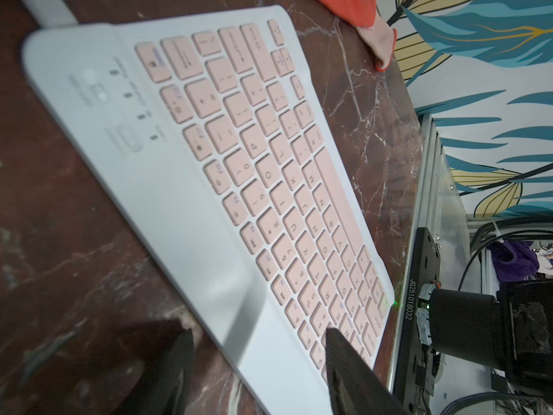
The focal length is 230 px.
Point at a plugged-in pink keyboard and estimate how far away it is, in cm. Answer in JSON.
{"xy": [252, 136], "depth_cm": 12.7}
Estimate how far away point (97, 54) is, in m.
0.08
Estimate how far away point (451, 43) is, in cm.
33.1
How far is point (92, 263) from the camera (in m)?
0.08
